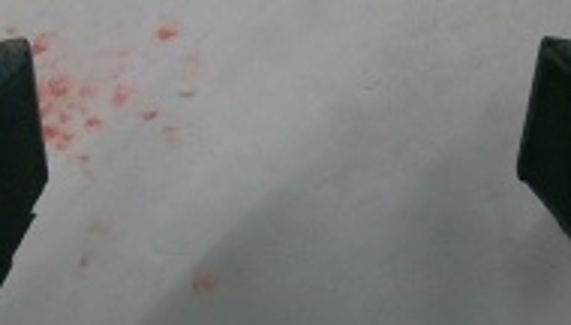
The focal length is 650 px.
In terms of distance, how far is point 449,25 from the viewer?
132 millimetres

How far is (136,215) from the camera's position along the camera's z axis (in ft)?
0.418

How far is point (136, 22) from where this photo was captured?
0.148 metres

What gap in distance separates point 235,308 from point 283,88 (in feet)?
0.147

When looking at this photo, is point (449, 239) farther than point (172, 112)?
No

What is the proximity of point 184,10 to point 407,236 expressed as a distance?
7.2 centimetres

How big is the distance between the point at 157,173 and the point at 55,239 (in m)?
0.024

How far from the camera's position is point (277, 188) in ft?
0.407

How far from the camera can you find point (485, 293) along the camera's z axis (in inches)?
4.30

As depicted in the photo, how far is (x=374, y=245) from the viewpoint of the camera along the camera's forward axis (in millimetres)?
116

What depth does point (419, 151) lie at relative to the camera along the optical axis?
12.2 centimetres

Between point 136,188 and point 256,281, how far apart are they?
32 mm

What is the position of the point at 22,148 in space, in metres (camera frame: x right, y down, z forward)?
(-0.039, -0.002, 0.094)

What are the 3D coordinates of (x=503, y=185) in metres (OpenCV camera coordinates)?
(0.038, 0.004, 0.116)

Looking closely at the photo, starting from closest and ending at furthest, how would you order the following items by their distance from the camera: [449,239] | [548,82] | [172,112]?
[548,82], [449,239], [172,112]

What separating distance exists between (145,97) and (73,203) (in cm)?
2.7

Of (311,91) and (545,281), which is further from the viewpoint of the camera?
(311,91)

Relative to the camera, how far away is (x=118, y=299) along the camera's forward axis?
0.121 meters

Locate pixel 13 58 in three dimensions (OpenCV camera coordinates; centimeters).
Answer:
(-4.0, -1.5, 9.3)

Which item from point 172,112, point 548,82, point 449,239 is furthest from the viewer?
point 172,112

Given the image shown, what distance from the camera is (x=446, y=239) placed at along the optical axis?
0.114m

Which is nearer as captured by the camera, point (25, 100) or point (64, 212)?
point (25, 100)
